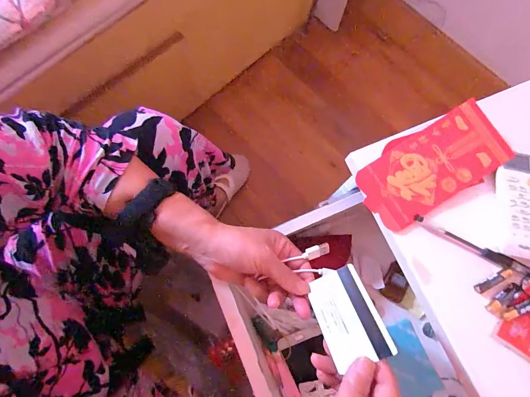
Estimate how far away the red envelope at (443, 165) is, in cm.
34.3
